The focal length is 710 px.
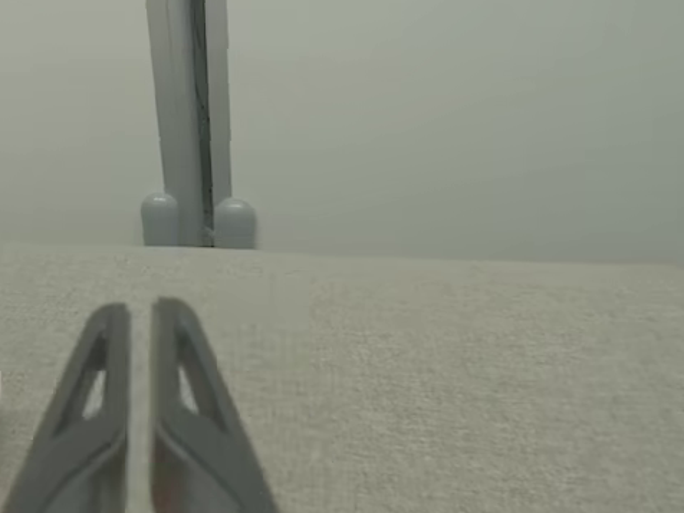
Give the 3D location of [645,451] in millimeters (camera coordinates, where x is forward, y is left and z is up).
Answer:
(260, -92, -62)

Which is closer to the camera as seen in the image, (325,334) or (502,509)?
(502,509)

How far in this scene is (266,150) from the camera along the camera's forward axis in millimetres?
657

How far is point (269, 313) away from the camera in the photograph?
1.043 feet

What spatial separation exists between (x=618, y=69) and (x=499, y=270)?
0.315 m

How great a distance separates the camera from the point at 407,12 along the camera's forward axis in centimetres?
59.3

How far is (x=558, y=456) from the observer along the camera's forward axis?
0.254 m

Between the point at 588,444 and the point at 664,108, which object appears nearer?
the point at 588,444

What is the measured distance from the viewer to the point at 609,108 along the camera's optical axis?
2.084 feet

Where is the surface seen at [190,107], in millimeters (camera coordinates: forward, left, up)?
(651, 138, 140)

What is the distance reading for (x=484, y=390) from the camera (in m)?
0.280

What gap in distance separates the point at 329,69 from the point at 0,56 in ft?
0.993

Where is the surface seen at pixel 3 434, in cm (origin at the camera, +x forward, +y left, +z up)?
(22.9, 11.6, -6.4)

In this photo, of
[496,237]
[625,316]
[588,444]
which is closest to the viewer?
[588,444]

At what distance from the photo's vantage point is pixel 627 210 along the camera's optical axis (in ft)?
2.240

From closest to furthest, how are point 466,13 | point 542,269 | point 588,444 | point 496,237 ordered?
point 588,444
point 542,269
point 466,13
point 496,237

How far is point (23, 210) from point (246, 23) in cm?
30.7

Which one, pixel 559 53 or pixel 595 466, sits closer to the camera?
pixel 595 466

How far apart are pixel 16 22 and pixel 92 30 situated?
0.238ft

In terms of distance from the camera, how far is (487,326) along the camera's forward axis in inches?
12.64

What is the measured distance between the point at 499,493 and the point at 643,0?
1.536 feet

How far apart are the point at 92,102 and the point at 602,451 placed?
0.533 m

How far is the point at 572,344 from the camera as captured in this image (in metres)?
0.314
